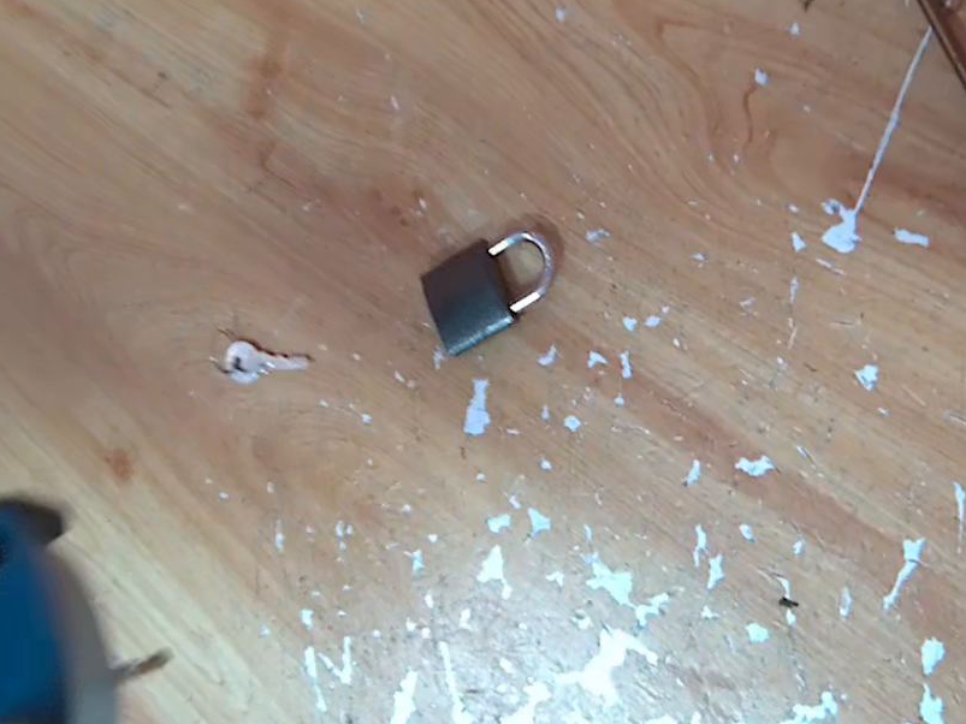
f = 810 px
Operator: Which side of the small key seen at 261,361 is the midpoint between the grey padlock seen at 474,295 and the small key seen at 261,361, right or left?
Robot: right
Operator: The arm must reach the grey padlock seen at 474,295, starting from the small key seen at 261,361; which direction across the image is that, left or right?
Robot: right
